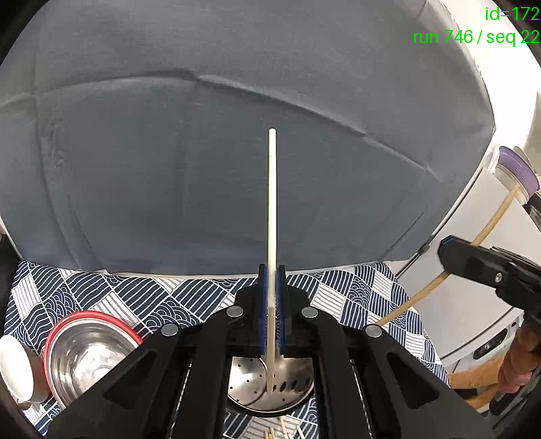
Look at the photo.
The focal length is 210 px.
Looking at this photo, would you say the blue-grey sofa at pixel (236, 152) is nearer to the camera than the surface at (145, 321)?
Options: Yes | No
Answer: Yes
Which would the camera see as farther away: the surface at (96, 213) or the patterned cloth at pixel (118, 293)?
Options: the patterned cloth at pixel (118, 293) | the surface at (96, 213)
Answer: the patterned cloth at pixel (118, 293)
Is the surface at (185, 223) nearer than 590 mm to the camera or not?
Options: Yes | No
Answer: Yes
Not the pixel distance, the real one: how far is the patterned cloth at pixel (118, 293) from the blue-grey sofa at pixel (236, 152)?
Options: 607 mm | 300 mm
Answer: 300 mm
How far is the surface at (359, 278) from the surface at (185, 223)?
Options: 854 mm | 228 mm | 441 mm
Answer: 441 mm
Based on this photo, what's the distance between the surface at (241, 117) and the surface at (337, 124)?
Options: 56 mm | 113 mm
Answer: 113 mm
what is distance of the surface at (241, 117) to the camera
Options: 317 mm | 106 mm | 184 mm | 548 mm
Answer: 184 mm
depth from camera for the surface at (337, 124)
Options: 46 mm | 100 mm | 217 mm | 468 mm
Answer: 217 mm
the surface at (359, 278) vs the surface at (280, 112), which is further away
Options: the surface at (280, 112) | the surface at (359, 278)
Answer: the surface at (359, 278)
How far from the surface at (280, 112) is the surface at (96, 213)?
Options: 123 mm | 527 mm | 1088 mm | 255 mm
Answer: 255 mm
